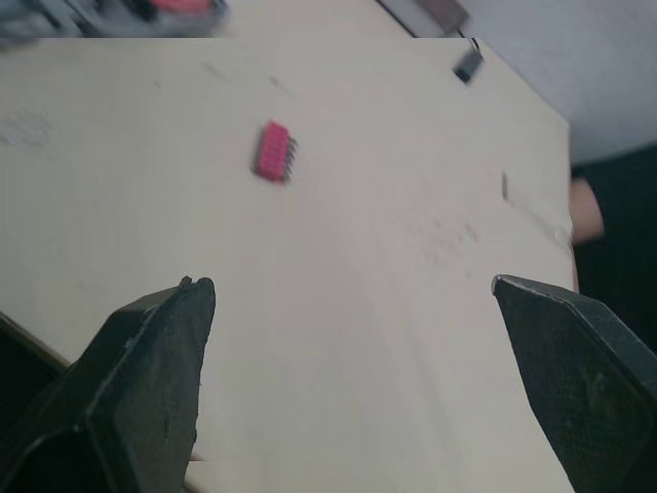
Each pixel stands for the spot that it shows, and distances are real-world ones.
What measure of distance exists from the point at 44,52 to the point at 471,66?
1.737 ft

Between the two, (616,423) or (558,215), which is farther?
(558,215)

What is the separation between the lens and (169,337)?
0.071m

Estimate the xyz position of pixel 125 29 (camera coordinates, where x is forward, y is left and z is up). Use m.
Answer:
(0.254, 0.127, 0.134)

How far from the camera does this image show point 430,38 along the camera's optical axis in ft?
1.894

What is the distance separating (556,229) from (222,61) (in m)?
0.405

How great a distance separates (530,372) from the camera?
0.085m

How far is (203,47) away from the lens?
29.7 cm

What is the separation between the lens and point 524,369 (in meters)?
0.088

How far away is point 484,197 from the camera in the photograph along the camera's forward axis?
415mm

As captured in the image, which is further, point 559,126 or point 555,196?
point 559,126

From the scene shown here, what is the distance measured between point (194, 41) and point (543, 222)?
0.401m

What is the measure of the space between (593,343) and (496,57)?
2.571 feet

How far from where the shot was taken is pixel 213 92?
0.277 m

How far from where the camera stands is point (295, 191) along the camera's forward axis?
269mm

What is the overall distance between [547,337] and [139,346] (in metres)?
0.073

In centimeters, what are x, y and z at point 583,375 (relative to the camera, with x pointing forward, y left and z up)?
(6.6, -4.2, -2.2)

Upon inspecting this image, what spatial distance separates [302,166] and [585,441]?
243 mm

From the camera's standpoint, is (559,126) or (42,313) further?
(559,126)

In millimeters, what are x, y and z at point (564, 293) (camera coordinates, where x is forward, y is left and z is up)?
(75, -44, -9)

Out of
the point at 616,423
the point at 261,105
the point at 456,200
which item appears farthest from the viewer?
the point at 456,200

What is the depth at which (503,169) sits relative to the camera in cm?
47.7

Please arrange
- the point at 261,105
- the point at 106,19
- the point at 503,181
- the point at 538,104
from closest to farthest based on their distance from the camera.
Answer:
the point at 106,19 < the point at 261,105 < the point at 503,181 < the point at 538,104
